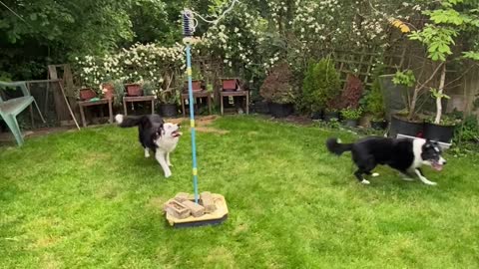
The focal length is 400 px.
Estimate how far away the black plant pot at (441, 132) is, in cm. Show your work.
Opposite edges: (424, 130), (453, 134)
Real size ≈ 35.7 cm
Apparent size = sqrt((453 - 424)^2 + (134 - 130)^2) = 29 px
Distance from the camera = focal length * real size / apparent size = 400 * 35.7 / 29 = 492.4 cm
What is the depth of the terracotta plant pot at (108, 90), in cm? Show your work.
Opposite edges: (107, 82), (108, 99)
Real size ≈ 25.2 cm
Apparent size = sqrt((108 - 107)^2 + (99 - 82)^2) = 17 px
Distance from the camera = focal length * real size / apparent size = 400 * 25.2 / 17 = 592.9 cm
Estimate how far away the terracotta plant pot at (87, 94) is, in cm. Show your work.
Opposite edges: (79, 94), (96, 94)
Real size ≈ 26.4 cm
Apparent size = 96 - 79 = 17 px
Distance from the camera = focal length * real size / apparent size = 400 * 26.4 / 17 = 621.2 cm
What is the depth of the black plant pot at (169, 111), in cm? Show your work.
Opposite edges: (159, 110), (177, 110)
Real size ≈ 29.1 cm
Apparent size = 177 - 159 = 18 px
Distance from the camera = focal length * real size / apparent size = 400 * 29.1 / 18 = 646.7 cm
